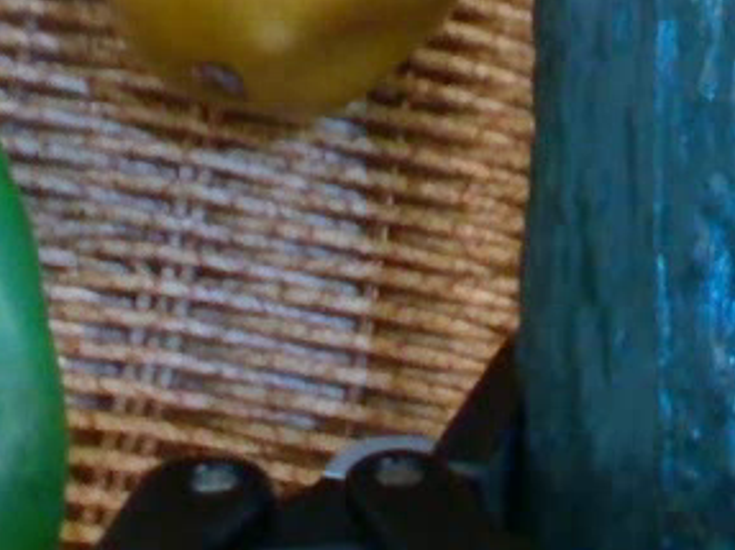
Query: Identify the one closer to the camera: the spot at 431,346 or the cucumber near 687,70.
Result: the cucumber near 687,70
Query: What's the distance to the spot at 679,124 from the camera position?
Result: 14.8 centimetres
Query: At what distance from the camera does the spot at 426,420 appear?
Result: 22.7 centimetres
